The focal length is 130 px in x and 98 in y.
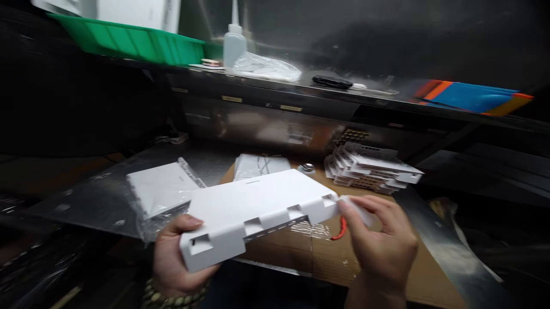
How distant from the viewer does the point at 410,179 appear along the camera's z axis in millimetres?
462

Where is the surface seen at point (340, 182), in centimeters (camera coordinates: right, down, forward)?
(27.5, 14.6, 54.7)

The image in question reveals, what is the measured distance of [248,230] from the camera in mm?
178

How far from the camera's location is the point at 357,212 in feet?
0.65

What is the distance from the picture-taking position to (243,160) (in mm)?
565

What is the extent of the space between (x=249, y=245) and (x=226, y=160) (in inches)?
15.48

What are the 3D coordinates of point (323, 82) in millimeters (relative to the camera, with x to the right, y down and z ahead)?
(151, -290, 399)

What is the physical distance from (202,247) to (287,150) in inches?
22.75

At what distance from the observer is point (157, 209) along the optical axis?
34.3cm

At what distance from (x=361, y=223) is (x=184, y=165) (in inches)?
21.41

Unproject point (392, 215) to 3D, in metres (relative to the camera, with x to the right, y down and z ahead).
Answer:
(0.160, 0.107, 0.180)

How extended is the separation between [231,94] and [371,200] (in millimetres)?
657

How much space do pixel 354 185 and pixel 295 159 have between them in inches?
10.99

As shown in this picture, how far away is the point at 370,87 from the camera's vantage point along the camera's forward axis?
408mm

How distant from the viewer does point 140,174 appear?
443 millimetres

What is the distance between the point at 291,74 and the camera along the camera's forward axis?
1.118ft

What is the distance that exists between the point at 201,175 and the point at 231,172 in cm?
10.8

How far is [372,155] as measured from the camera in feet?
1.76
